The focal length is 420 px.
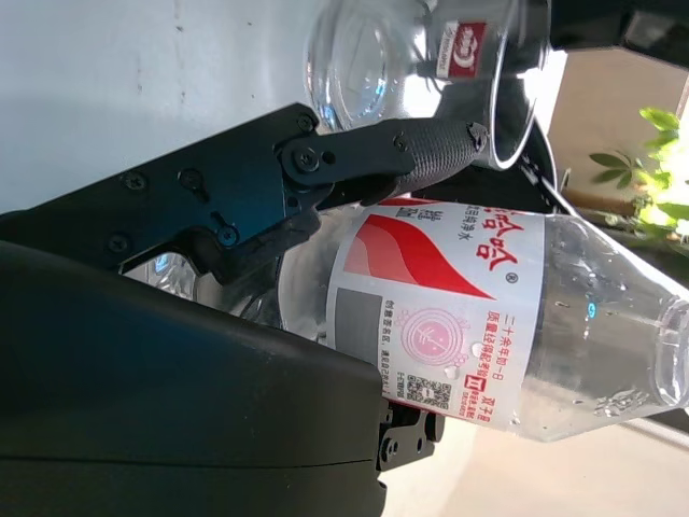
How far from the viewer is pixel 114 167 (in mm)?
118

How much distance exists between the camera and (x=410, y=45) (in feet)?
0.676

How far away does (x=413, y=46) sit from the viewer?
207 millimetres
